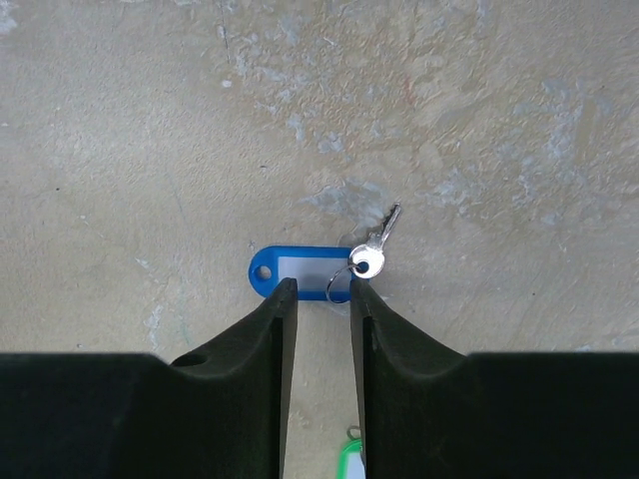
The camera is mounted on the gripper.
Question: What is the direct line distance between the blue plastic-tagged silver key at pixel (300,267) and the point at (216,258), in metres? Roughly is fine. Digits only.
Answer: 0.03

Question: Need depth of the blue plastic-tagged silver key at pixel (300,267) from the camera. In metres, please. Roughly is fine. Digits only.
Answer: 0.16

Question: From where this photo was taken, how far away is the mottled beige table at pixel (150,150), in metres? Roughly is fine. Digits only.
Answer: 0.14

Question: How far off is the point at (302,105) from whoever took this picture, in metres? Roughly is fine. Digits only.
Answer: 0.14

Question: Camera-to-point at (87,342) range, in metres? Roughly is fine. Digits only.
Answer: 0.17

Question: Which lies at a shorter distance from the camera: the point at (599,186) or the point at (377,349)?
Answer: point at (377,349)

